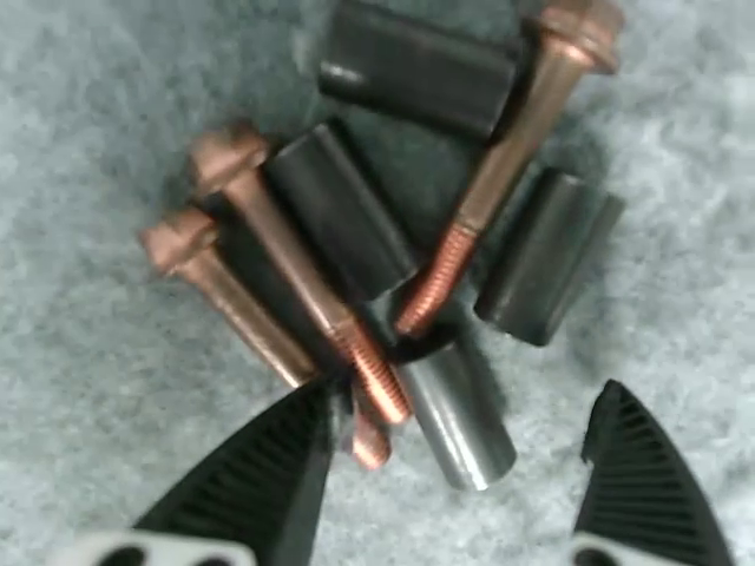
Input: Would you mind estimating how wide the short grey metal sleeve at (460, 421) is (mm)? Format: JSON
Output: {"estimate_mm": 17}
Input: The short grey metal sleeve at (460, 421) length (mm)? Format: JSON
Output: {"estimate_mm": 36}
